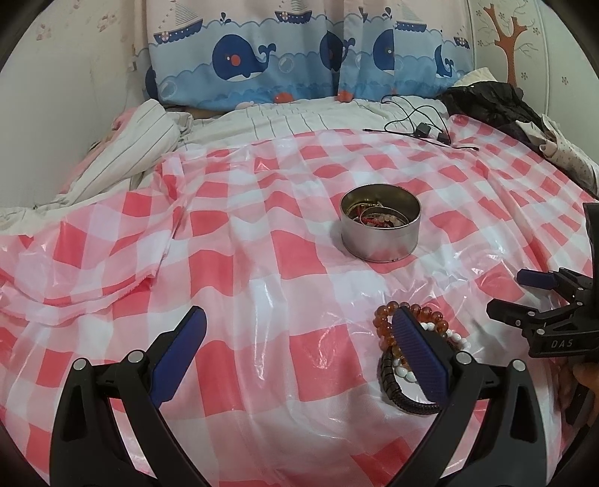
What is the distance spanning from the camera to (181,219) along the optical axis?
30.2 cm

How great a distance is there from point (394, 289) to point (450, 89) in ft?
2.92

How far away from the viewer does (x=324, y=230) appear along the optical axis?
0.29 metres

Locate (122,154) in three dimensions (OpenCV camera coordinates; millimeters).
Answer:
(-453, -234, 436)

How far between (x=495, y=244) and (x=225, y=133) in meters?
0.77

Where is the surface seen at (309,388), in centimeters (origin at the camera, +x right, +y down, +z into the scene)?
(0.8, 9.9, 13.7)

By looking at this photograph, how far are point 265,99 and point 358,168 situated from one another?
0.72 metres

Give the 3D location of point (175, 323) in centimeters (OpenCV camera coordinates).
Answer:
(-11.5, 7.5, 18.7)

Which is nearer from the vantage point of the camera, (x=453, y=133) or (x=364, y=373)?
(x=364, y=373)

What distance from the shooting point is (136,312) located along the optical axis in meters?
0.19

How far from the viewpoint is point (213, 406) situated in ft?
0.41

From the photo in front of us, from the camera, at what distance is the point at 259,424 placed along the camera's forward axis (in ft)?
0.39

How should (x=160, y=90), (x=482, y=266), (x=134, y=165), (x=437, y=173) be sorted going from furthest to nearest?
(x=160, y=90), (x=134, y=165), (x=437, y=173), (x=482, y=266)

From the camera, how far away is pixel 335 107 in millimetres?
775

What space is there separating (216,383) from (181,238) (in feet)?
0.65

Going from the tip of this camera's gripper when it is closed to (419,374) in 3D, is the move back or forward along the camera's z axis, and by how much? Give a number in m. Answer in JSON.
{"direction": "back", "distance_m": 0.058}

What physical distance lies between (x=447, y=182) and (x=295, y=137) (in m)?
0.37

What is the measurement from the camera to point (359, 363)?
0.15 metres

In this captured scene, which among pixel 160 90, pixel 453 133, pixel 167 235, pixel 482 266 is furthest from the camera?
pixel 160 90

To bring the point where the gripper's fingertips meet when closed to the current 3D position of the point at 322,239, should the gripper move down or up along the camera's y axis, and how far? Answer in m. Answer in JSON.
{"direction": "up", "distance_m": 0.041}

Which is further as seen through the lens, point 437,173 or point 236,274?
point 437,173

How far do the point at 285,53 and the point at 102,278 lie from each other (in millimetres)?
1056

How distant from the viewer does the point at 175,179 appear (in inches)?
14.57

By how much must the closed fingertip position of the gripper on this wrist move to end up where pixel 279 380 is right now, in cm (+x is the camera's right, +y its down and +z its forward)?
(-1.3, 6.1, 1.2)

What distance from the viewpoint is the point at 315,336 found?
17.0 cm

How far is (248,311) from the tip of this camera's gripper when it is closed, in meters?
0.07

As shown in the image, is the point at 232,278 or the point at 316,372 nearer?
the point at 316,372
